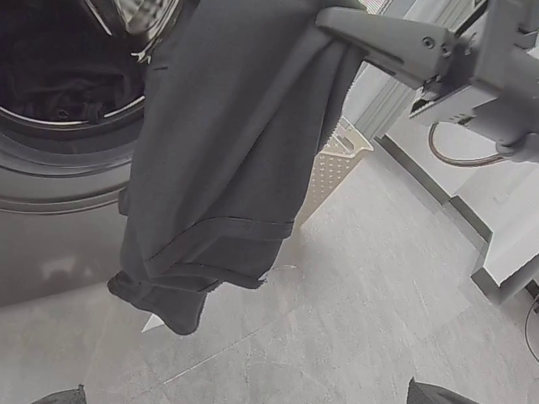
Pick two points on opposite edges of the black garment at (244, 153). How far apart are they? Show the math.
Physical size ~ 10.5 cm
Edge pixels: (144, 120), (310, 175)
Size in pixels = sqrt((310 - 144)**2 + (175 - 120)**2) = 175 px
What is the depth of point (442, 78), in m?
0.166
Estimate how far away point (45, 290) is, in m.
0.528
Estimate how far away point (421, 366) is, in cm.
91.6
